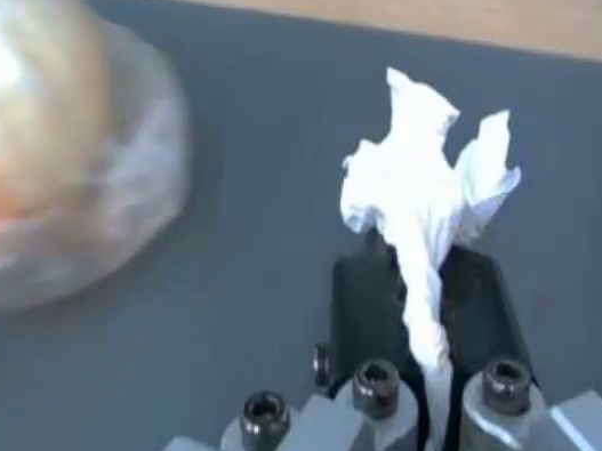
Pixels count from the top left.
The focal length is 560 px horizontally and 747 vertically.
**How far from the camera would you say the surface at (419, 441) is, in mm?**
102

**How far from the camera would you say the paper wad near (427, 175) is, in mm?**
128

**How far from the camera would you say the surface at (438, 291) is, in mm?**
113

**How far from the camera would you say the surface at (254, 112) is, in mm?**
222

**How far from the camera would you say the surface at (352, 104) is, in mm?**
223

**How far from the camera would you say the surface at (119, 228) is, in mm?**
187

